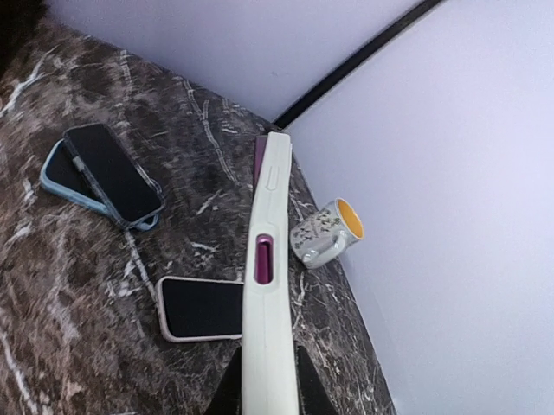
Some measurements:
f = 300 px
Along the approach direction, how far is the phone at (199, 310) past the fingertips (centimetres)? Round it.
18 centimetres
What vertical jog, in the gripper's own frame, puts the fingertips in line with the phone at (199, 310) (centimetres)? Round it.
down by 16 centimetres
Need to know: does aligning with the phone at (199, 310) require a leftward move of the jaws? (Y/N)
Y
